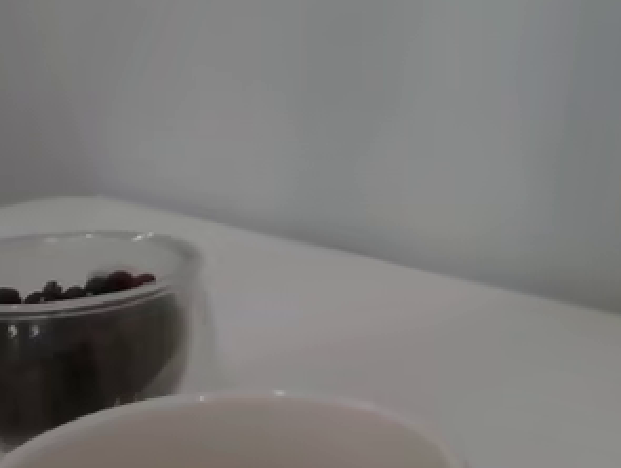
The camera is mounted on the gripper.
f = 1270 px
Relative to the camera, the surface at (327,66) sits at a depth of 65.9 cm.
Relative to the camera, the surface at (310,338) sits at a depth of 55.9 cm.
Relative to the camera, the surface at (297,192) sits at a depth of 69.9 cm.
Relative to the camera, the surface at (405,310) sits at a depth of 59.0 cm.
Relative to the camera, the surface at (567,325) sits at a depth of 56.1 cm.
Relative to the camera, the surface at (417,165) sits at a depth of 63.6 cm.
